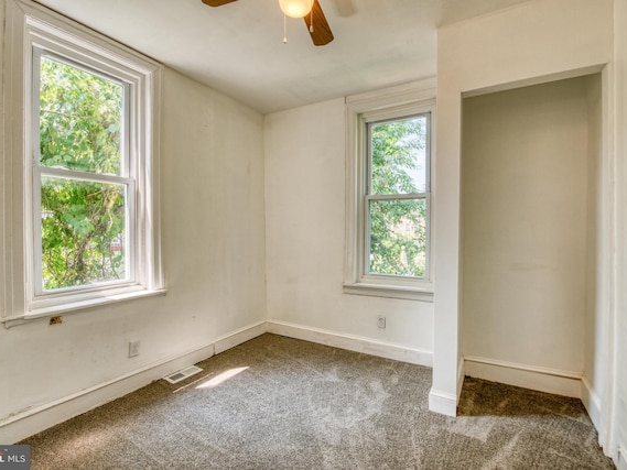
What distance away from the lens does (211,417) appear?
1973 millimetres

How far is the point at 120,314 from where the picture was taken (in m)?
2.23

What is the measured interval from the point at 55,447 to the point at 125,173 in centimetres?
177

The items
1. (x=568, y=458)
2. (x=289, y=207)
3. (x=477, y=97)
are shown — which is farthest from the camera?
(x=289, y=207)

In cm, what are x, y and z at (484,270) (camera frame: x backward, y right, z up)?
(-252, 134, -28)

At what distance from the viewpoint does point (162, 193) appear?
250 centimetres

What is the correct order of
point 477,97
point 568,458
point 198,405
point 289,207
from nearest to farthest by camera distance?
point 568,458
point 198,405
point 477,97
point 289,207

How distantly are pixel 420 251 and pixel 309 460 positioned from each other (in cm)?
192

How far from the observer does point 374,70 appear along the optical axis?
260 centimetres

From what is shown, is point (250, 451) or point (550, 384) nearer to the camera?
point (250, 451)

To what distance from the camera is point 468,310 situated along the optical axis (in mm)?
2581

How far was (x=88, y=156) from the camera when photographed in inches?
85.2

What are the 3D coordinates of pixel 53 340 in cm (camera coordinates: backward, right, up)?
(-187, -157, -64)

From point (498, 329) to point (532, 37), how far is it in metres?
1.97

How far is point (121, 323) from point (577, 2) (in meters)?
3.40

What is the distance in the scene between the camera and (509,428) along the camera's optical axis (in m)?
1.89

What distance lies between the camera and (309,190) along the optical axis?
11.0 feet

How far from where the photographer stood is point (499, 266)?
2.47 m

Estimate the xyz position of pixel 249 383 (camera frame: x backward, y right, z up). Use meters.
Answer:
(-2.42, -0.49, -1.14)

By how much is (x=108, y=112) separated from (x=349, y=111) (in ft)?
6.73

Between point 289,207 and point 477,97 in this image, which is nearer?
point 477,97

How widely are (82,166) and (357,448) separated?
2467 millimetres

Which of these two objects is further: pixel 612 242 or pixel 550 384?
pixel 550 384
